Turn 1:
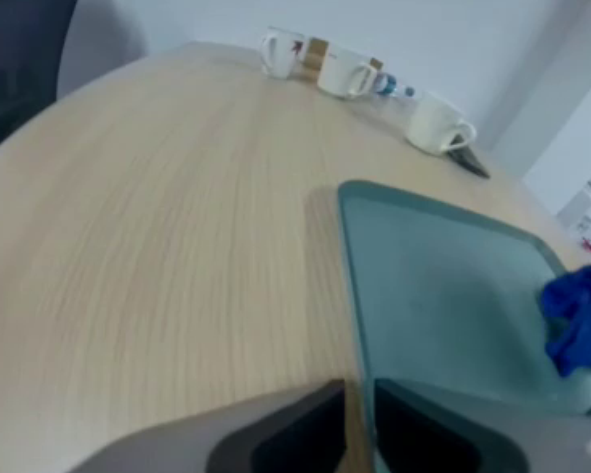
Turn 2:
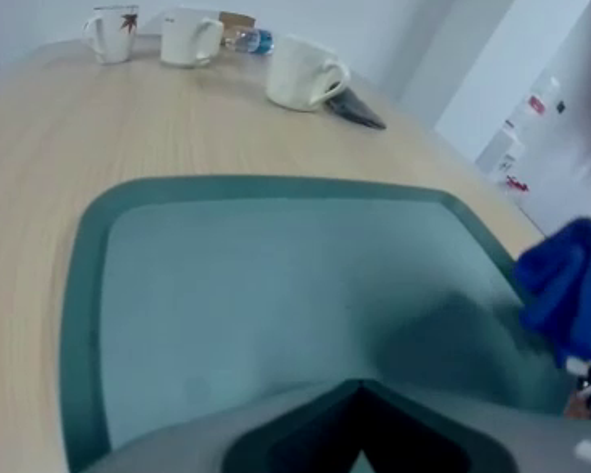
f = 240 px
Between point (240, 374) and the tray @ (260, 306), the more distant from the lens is the tray @ (260, 306).
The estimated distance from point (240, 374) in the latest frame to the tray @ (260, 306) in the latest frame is 3.4 cm.
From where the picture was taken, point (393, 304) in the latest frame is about 13.7 cm away.
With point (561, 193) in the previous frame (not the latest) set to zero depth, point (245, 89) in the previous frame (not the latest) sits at -36.6 cm.
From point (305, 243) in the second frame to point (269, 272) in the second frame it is 3.3 cm.
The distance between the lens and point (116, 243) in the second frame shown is 12.4 cm.
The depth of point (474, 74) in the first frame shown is 69.9 cm.
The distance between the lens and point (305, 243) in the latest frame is 15.5 cm.
